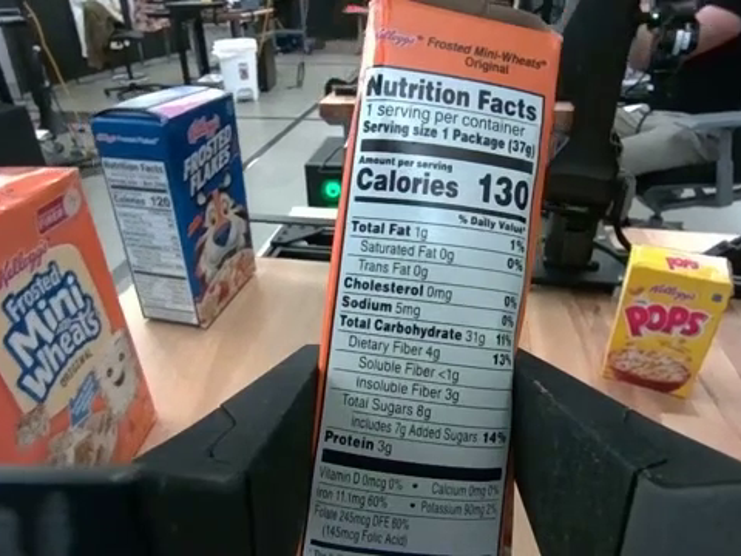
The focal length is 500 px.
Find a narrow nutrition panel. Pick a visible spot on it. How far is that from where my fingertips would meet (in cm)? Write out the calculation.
Where the fingertips would meet: at (415, 370), depth ~ 11.0 cm
Narrow nutrition panel: at (428, 388), depth ~ 8.9 cm
Ahead = object depth - fingertip depth = 8.9 - 11.0 = -2.1 cm
Right of the fingertips ~ 0.0 cm
Down from the fingertips ~ 0.0 cm
Straight-line distance = sqrt(ahead**2 + right**2 + down**2) = sqrt((-2.1)**2 + 0.0**2 + 0.0**2) = 2.1 cm
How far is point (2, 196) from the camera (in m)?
0.147
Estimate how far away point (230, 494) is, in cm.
5.5
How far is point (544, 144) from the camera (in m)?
0.096
